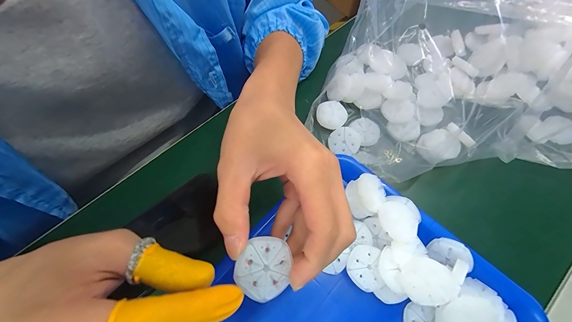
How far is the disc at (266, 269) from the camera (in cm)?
16.3
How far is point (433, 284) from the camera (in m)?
0.202
